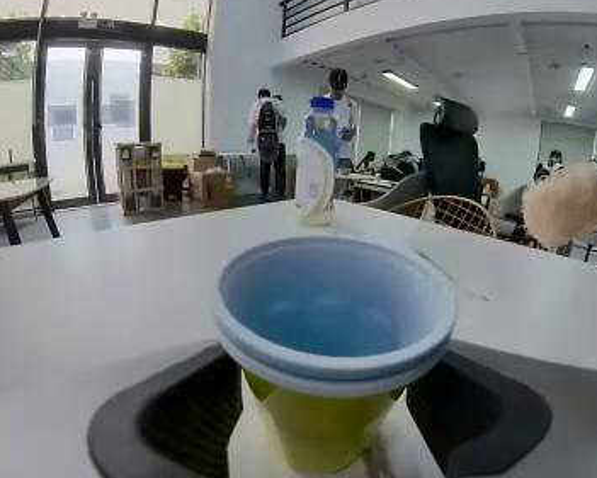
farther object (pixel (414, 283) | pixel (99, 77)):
pixel (99, 77)
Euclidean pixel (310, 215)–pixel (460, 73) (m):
4.93
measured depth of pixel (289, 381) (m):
0.07
